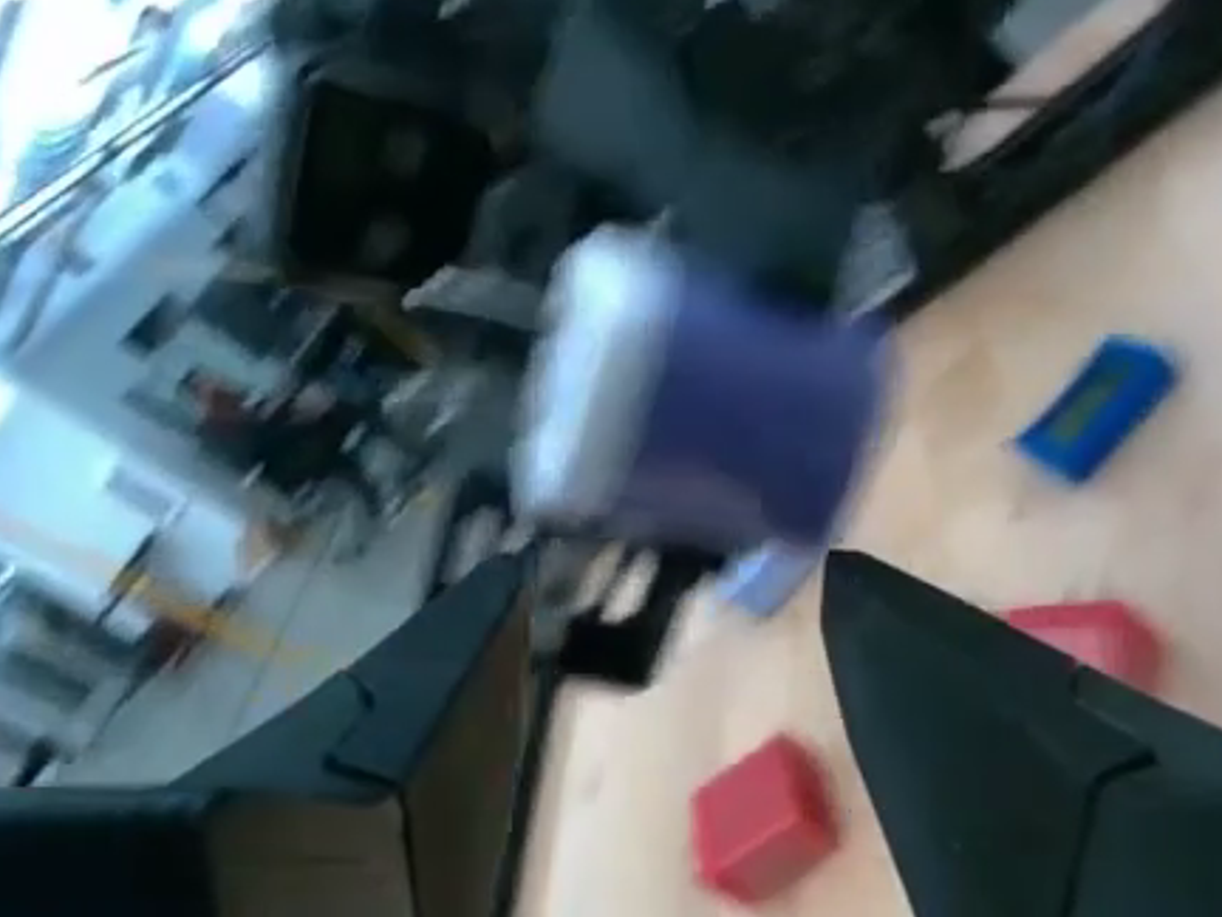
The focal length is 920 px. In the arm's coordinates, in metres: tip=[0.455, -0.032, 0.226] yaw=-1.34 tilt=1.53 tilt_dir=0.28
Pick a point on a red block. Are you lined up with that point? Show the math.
Red block: at (765, 833)
Going straight down, the gripper lands at: (671, 582)
Offset right in the image ≈ -0.132 m (as if seen from straight overhead; perspective puts the point's pixel right of the landing spot)
Offset up in the image ≈ 0.173 m (as if seen from straight overhead; perspective puts the point's pixel below the landing spot)
Image right, in the arm's axes = (cos(yaw), sin(yaw)) = (cos(-1.34), sin(-1.34)) = (0.229, -0.973)
Image up, in the arm's axes = (-sin(yaw), cos(yaw)) = (0.973, 0.229)
Move = offset right × image right + offset up × image up = -0.132 × (0.229, -0.973) + 0.173 × (0.973, 0.229) = (0.138, 0.168) m
New position = tip + move = (0.455, -0.032) + (0.138, 0.168) = (0.593, 0.136) m
Length of the move = √(0.138² + 0.168²) = 0.217 m
Lined up (within 0.02 m)? 0.217 ≥ 0.02, so no
